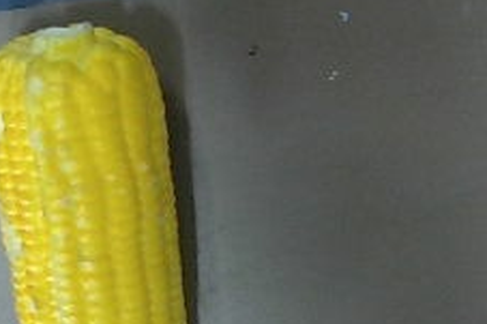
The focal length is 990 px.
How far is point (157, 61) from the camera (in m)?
0.303
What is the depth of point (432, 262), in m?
0.324
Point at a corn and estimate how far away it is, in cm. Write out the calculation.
Location: (74, 129)
Endpoints: (19, 322), (183, 299)
Apparent span = sqrt((183 - 19)**2 + (322 - 299)**2) = 166 px
Physical span ~ 4.7 cm
Distance from the camera = focal length * physical span / apparent span = 990 * 4.7 / 166 = 28.0 cm
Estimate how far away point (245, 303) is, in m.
0.326
